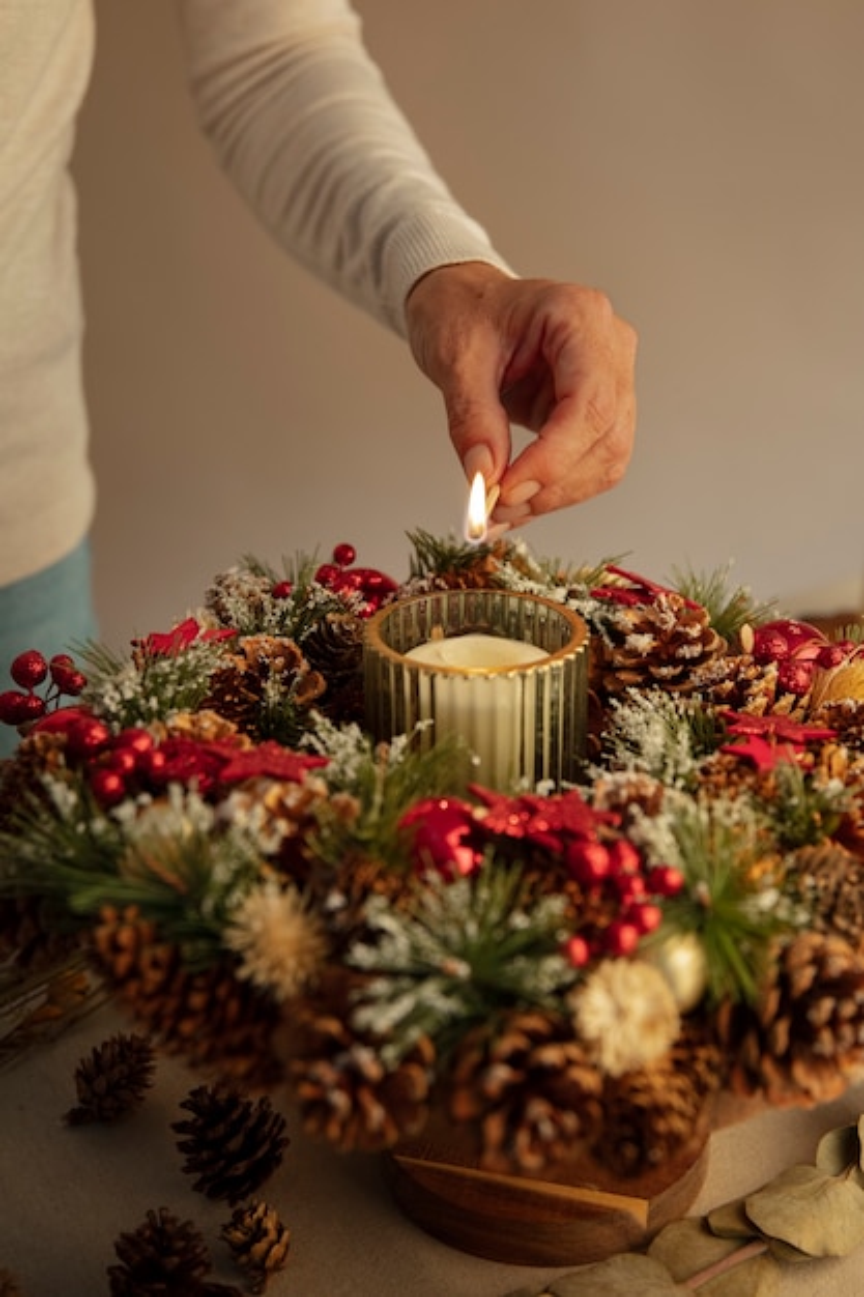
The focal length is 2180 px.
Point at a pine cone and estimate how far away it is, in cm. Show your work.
Position in the image: (187, 1001)
Edge pixels: (96, 929), (280, 1074)
Span in the image = √((280 − 96)² + (1074 − 929)²) = 234 px
Actual span ≈ 7.2 cm
Depth = focal length × actual span ÷ span in the image = 2180 × 7.2 ÷ 234 = 67.1 cm
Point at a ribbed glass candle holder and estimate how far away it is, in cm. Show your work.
Position in the image: (481, 693)
Edge pixels: (365, 632), (585, 722)
Span in the image = √((585 − 365)² + (722 − 632)²) = 238 px
Actual span ≈ 8.9 cm
Depth = focal length × actual span ÷ span in the image = 2180 × 8.9 ÷ 238 = 81.5 cm
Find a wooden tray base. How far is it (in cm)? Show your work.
Position in the image: (539, 1204)
Edge pixels: (394, 1196), (688, 1204)
Span in the image = √((688 − 394)² + (1204 − 1196)²) = 294 px
Actual span ≈ 10.4 cm
Depth = focal length × actual span ÷ span in the image = 2180 × 10.4 ÷ 294 = 77.1 cm
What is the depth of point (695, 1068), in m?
0.66
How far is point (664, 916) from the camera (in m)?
0.68
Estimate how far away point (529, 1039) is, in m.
0.64
